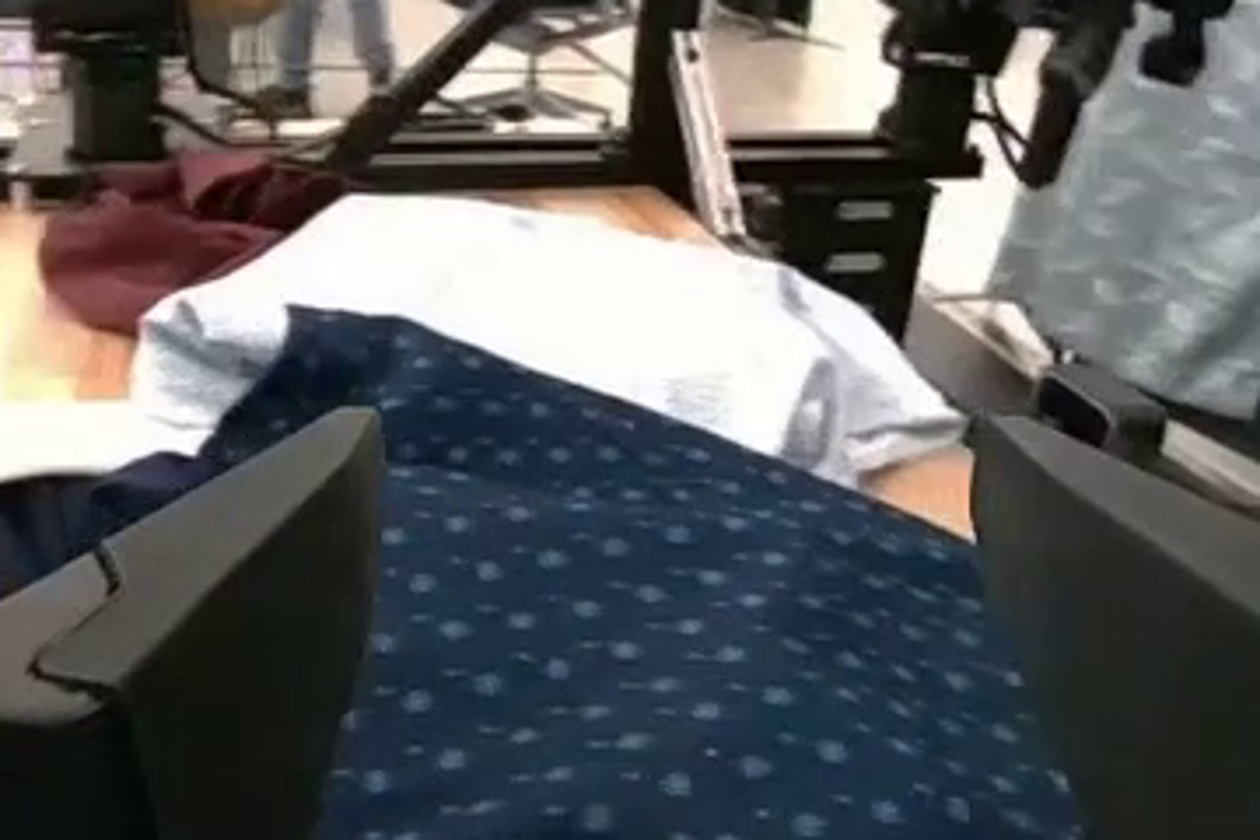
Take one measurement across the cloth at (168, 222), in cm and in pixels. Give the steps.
Real size ≈ 14.5 cm
Edge pixels: (52, 293), (267, 162)
Apparent size = sqrt((267 - 52)^2 + (293 - 162)^2) = 252 px
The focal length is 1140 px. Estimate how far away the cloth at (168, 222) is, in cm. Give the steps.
Distance = focal length * real size / apparent size = 1140 * 14.5 / 252 = 65.6 cm
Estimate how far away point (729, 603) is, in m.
0.319
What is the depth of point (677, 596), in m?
0.315
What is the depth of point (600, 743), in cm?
26.6
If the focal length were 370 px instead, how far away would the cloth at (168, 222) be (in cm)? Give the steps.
Distance = focal length * real size / apparent size = 370 * 14.5 / 252 = 21.3 cm
